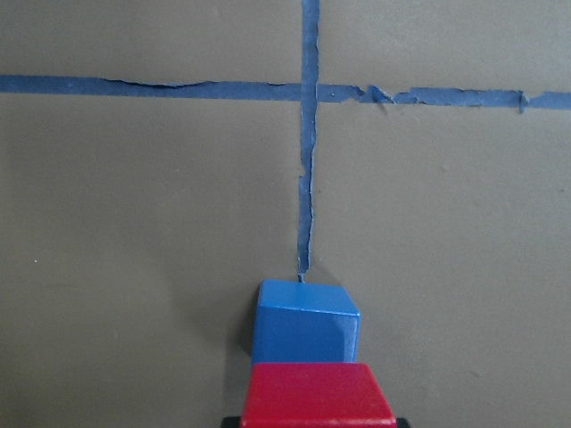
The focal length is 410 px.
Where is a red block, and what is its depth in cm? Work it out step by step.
Location: (290, 394)
Edges: (247, 395), (383, 395)
Span in the image = 383 − 247 = 136 px
Actual span ≈ 4.8 cm
Depth = focal length × actual span ÷ span in the image = 410 × 4.8 ÷ 136 = 14.5 cm
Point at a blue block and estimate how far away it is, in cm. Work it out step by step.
Location: (308, 323)
Edges: (255, 321), (359, 328)
Span in the image = √((359 − 255)² + (328 − 321)²) = 104 px
Actual span ≈ 5.0 cm
Depth = focal length × actual span ÷ span in the image = 410 × 5.0 ÷ 104 = 19.7 cm
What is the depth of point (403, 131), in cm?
24.4
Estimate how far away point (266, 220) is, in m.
0.245
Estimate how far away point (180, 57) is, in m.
0.235
